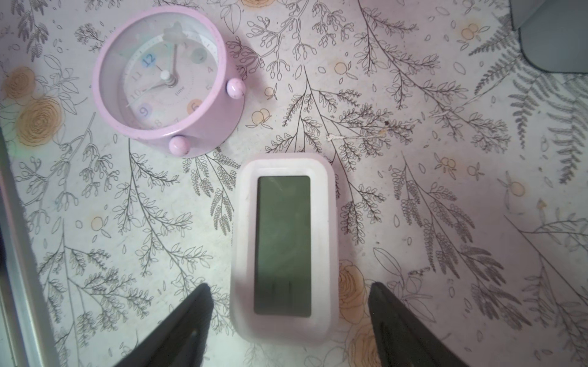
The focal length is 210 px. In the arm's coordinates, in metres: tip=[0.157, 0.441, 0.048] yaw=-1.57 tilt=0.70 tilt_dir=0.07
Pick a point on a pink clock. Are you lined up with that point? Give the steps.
Pink clock: at (165, 79)
Spot straight below the gripper: (292, 294)
Offset right in the image: about -0.079 m
Offset up in the image: about 0.112 m
Image right, in the arm's axes = (cos(yaw), sin(yaw)) = (cos(-1.57), sin(-1.57)) = (0.001, -1.000)
Image up, in the arm's axes = (-sin(yaw), cos(yaw)) = (1.000, 0.001)
Move = offset right * image right + offset up * image up = -0.079 * (0.001, -1.000) + 0.112 * (1.000, 0.001) = (0.112, 0.079) m
Target = tip + move = (0.157, 0.441) + (0.112, 0.079) = (0.269, 0.520) m
Distance to move = sqrt(0.112^2 + 0.079^2) = 0.137 m
Lined up (within 0.02 m)? 0.137 >= 0.02, so no
